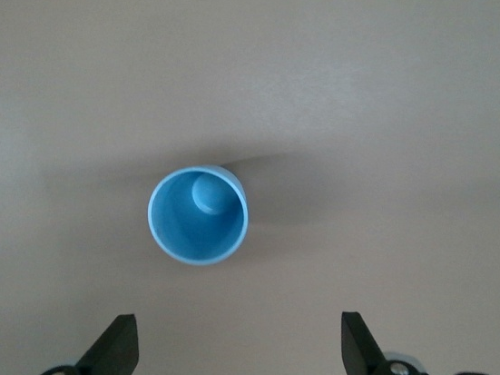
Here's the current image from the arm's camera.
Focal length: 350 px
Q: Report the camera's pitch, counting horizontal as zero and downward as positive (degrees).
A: 81°
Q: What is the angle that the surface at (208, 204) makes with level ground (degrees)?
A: 2°
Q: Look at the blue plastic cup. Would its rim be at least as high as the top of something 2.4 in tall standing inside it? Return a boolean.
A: true
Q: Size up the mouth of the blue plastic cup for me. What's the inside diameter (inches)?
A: 2.8 in
